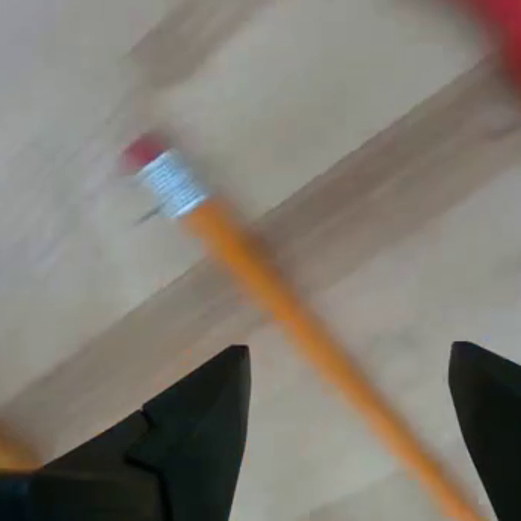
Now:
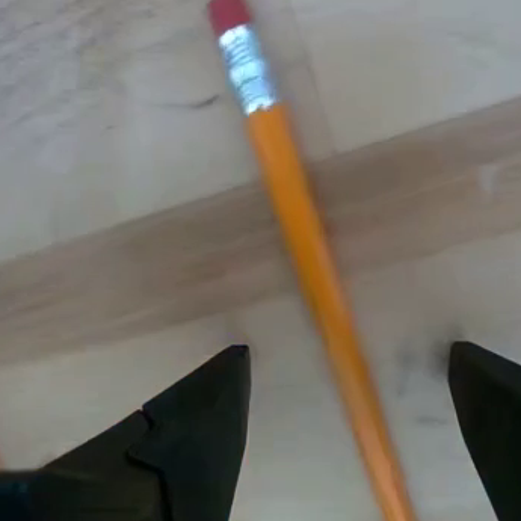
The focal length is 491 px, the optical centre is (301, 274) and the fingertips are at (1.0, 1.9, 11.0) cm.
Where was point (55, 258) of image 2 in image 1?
[91, 350]
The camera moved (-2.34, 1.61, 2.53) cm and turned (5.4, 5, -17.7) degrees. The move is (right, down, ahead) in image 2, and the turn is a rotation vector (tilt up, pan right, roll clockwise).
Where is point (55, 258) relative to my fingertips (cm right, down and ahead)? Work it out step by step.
In image 1: (91, 350)
Lens distortion: small
Corrected for the turn = (91, 350) rotated by (-5.4, -5, 17.7) degrees = (14, 323)
Shift in y = 323 - 258 = 65 px
Pixels from centre = 323 - 274 = 49 px
Depth = (focal length × move down - pixels from centre × move ahead) / shift = (491 × 1.61 - 49 × 2.53) / 65 = (790.51 - 123.97) / 65 = 666.54 / 65 = 10.3 cm
Right of the camera = (x - centre x) × depth / focal length = (55 - 301) × 10.3 / 491 = -5.2 cm
Down from the camera = (y - centre y) × depth / focal length = (258 - 274) × 10.3 / 491 = -0.3 cm
Offset = (right, down, depth) - fingertips = (-5.2, -0.3, 10.3) - (1.0, 1.9, 11.0) = (-6.2, -2.2, -0.7) cm
Is that point where the fingertips would close? no
